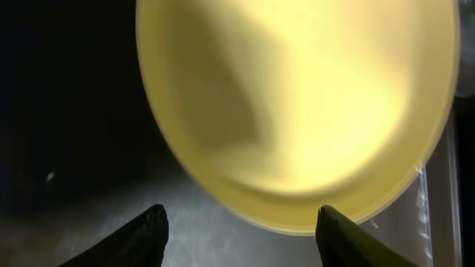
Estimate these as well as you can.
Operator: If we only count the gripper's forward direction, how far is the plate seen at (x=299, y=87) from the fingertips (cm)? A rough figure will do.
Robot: About 6 cm
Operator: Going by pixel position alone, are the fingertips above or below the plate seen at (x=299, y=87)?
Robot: Below
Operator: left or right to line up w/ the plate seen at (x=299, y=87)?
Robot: Right
